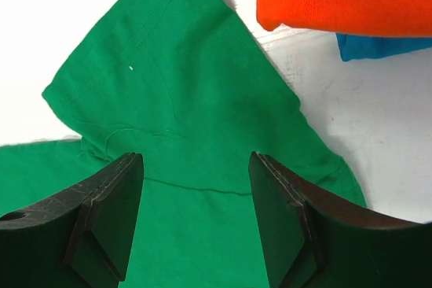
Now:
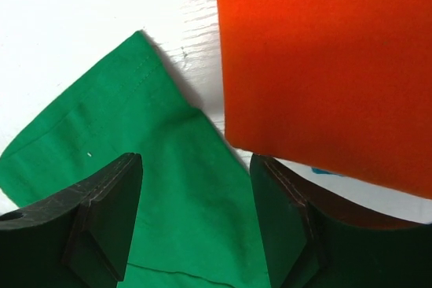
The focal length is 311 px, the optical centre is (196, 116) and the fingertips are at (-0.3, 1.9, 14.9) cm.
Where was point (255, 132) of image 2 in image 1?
[286, 5]
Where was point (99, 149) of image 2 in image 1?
[140, 62]
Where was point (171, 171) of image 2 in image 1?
[205, 79]
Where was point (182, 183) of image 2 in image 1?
[215, 89]
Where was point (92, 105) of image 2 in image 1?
[136, 16]
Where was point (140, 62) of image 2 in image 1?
out of view
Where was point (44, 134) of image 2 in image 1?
[92, 51]
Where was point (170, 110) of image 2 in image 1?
[206, 8]
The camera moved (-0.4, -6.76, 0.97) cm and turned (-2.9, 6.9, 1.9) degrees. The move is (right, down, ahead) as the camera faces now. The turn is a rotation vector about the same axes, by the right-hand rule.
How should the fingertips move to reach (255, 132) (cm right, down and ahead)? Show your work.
In image 1: (286, 5)
Lens distortion: small
Corrected for the turn = (286, 5) rotated by (2.9, -6.9, -1.9) degrees = (244, -12)
Parallax in y = -12 - 132 = -144 px
Pixels from centre = -12 - 116 = -128 px
Depth = (focal length · move down - pixels from centre · move ahead) / parallax = (311 · (-6.76) - (-128) · 0.97) / (-144) = (-2102.36 - (-124.16)) / (-144) = -1978.2 / (-144) = 13.7 cm
Right of the camera = (x - centre x) · depth / focal length = (255 - 196) · 13.7 / 311 = 2.6 cm
Down from the camera = (y - centre y) · depth / focal length = (132 - 116) · 13.7 / 311 = 0.7 cm
Offset = (right, down, depth) - fingertips = (2.6, 0.7, 13.7) - (-0.3, 1.9, 14.9) = (2.9, -1.2, -1.2) cm
Between the fingers? maybe
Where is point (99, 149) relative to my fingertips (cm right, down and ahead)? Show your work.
In image 1: (140, 62)
Lens distortion: small
Corrected for the turn = (140, 62) rotated by (2.9, -6.9, -1.9) degrees = (97, 46)
Parallax in y = 46 - 149 = -103 px
Pixels from centre = 46 - 116 = -70 px
Depth = (focal length · move down - pixels from centre · move ahead) / parallax = (311 · (-6.76) - (-70) · 0.97) / (-103) = (-2102.36 - (-67.9)) / (-103) = -2034.46 / (-103) = 19.8 cm
Right of the camera = (x - centre x) · depth / focal length = (99 - 196) · 19.8 / 311 = -6.2 cm
Down from the camera = (y - centre y) · depth / focal length = (149 - 116) · 19.8 / 311 = 2.1 cm
Offset = (right, down, depth) - fingertips = (-6.2, 2.1, 19.8) - (-0.3, 1.9, 14.9) = (-5.9, 0.2, 4.9) cm
Between the fingers? no
